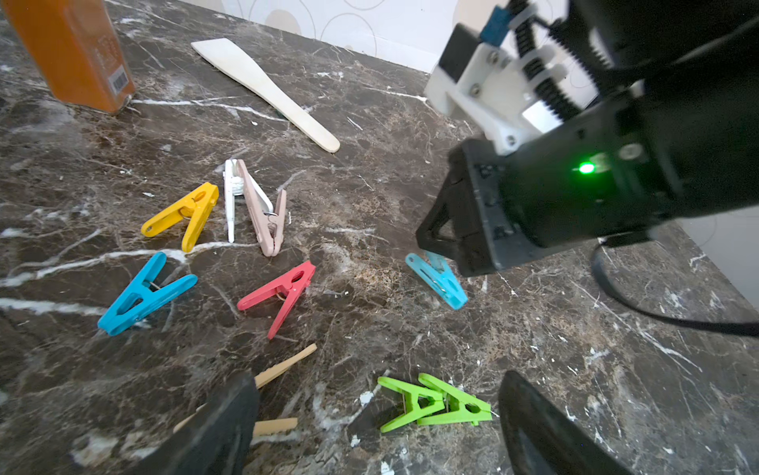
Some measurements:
### How far must the end effector travel sideways and vertically to aim directly at the white clothespin at (x=233, y=180) (inches)? No need to be exact.
left 5 inches and up 1 inch

### How far must the end effector travel sideways and vertically to aim directly at the yellow clothespin at (x=196, y=205) (inches)? No need to be exact.
left 5 inches and up 1 inch

### How far must the end effector travel sideways and vertically to aim directly at the green clothespin at (x=412, y=391) (inches)? No need to be exact.
right 1 inch and down 3 inches

### can u tell if the blue clothespin at (x=122, y=315) is left or right of gripper
left

### Teleop check — nudging the hand 1 inch forward, would it still be short of the blue clothespin at (x=122, y=315)?
yes

